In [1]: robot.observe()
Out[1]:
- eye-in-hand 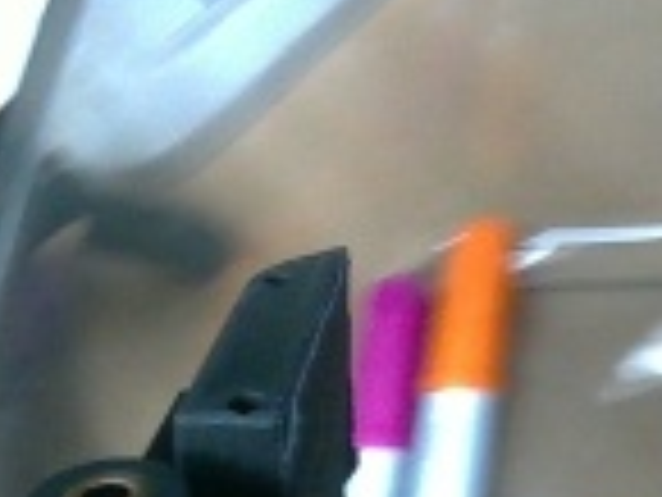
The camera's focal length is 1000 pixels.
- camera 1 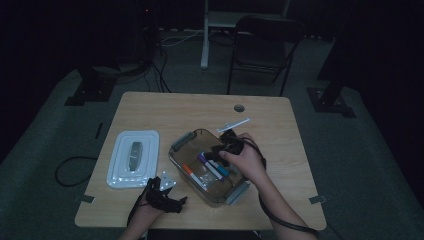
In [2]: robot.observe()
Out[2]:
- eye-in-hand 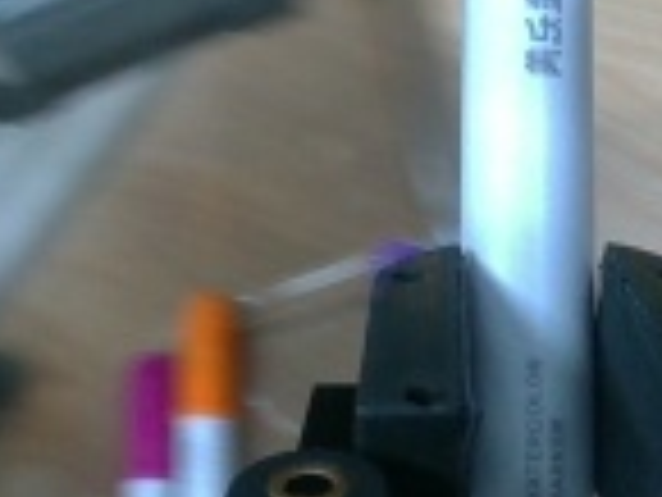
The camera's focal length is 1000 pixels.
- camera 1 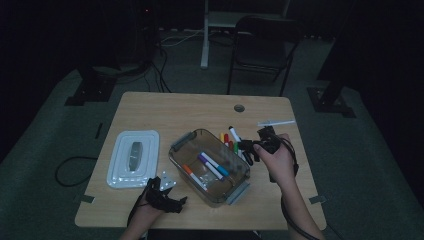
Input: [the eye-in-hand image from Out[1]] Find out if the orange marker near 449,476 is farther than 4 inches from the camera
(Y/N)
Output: Y
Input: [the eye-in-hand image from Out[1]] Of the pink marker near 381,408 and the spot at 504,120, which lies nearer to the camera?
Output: pink marker near 381,408
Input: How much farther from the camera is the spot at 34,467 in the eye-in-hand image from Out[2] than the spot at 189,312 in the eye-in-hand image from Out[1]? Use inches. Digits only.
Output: 2.2
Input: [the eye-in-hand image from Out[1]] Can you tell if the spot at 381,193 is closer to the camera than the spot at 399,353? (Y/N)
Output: N
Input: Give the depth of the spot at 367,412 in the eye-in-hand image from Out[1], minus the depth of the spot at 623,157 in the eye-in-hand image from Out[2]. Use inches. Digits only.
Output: -3.0
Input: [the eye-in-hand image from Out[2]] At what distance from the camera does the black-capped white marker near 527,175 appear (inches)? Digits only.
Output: 3.9
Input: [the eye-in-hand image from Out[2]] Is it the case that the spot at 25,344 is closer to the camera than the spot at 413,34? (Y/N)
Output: N
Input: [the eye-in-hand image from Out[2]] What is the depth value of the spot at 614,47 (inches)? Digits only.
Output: 13.5
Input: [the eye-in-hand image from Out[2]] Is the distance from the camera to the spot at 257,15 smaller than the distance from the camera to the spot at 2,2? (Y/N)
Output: Y
